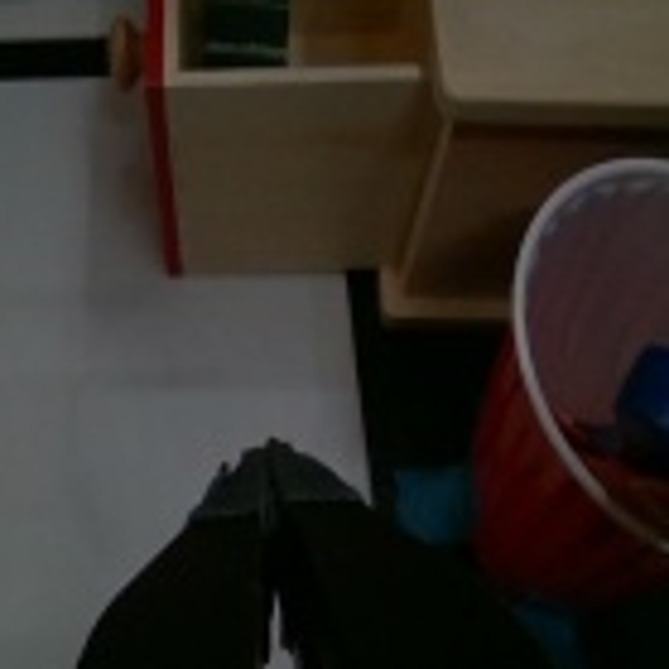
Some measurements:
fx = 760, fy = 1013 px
> the depth at the wooden box @ (286, 84)? Round it.
about 25 centimetres
> Measure the wooden box @ (286, 84) to pixel (647, 55), straight line. Round it.
about 12 centimetres
> Measure how far pixel (382, 185) and pixel (60, 421) are from each other. Round it.
about 14 centimetres
> More than 10 centimetres between the camera and pixel (502, 502)? (yes/no)
yes
> From the viewpoint of this shot, is pixel (60, 421) under 20 centimetres away? (yes/no)
no
> Can you tell if pixel (647, 55) is more than 14 centimetres away from the camera? (yes/no)
yes
> Order pixel (536, 454) and pixel (450, 305) by distance to the camera: which is closest?
pixel (536, 454)
> Taking 60 centimetres as the threshold, is pixel (382, 185) beyond it from the camera? (yes/no)
no
